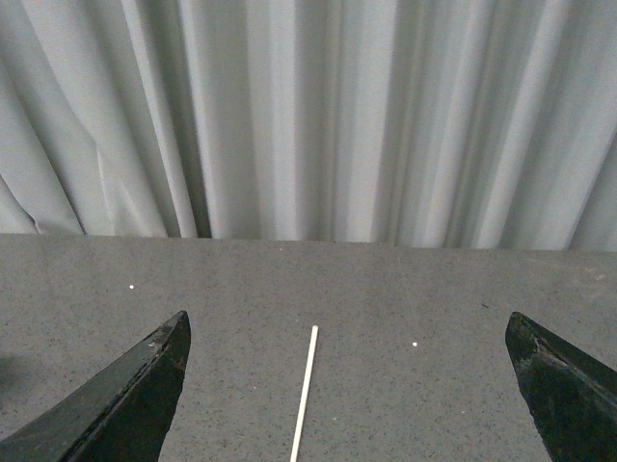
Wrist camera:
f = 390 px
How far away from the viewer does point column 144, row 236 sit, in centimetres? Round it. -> 71 cm
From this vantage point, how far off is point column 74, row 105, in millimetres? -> 559 mm
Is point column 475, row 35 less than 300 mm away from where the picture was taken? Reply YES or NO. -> NO
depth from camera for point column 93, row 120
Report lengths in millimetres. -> 569 mm
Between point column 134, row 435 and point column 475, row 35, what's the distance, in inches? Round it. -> 23 in
